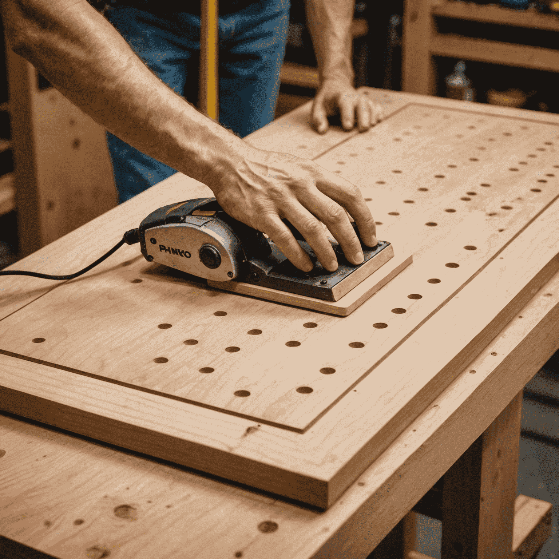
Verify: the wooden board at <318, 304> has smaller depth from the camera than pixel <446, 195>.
yep
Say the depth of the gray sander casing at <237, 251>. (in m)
Close to 1.157 m.
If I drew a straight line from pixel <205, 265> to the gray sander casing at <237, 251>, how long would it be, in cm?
Roughly 3.7 cm.
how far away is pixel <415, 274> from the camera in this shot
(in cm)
I'd estimate 118.7 cm.
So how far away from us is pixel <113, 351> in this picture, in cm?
Roughly 107.4 cm.
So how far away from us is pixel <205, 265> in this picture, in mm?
Somewhere near 1165 mm.
